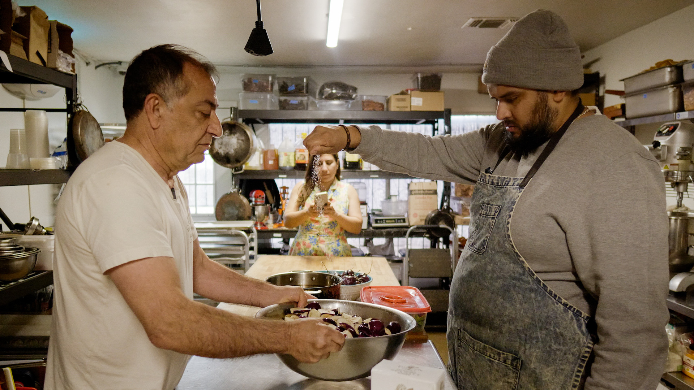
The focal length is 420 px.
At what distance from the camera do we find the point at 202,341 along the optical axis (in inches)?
39.4

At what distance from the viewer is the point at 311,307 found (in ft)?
4.46

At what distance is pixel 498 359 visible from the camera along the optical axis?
1296 mm

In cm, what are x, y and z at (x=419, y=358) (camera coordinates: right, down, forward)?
(24, 54, 138)

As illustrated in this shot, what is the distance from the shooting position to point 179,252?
1.19 metres

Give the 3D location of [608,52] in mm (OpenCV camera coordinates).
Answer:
(2892, -1575, 4602)

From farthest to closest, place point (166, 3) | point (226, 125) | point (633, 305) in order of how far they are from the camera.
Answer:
point (226, 125) → point (166, 3) → point (633, 305)

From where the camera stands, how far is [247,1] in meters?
3.45

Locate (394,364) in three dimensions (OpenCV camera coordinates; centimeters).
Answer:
(11, 39, 95)

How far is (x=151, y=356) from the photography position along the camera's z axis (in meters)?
1.09

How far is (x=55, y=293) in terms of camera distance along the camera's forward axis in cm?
111

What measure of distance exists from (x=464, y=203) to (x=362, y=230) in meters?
1.41

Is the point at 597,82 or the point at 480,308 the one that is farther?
the point at 597,82

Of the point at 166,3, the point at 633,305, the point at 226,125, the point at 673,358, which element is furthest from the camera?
the point at 226,125

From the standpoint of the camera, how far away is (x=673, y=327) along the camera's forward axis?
2.68 meters

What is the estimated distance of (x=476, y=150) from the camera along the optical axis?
1.68 m

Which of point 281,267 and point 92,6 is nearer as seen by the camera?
point 281,267

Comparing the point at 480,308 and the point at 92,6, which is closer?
the point at 480,308

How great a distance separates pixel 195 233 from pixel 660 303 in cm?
143

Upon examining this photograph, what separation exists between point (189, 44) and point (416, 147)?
13.2 feet

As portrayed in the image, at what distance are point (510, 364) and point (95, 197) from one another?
4.08 ft

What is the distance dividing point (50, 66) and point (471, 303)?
2.60 meters

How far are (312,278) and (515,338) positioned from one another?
95cm
